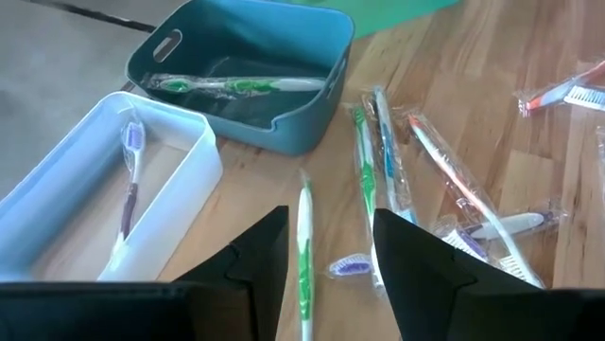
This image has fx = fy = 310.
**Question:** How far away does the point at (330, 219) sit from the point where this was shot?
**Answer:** 27.0 centimetres.

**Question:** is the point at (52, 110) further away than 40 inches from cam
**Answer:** Yep.

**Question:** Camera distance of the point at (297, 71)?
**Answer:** 36.3 centimetres.

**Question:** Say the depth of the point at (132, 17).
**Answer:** 218.8 centimetres.

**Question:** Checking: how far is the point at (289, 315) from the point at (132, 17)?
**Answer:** 261.6 centimetres.

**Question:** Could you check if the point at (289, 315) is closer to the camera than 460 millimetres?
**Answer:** Yep.

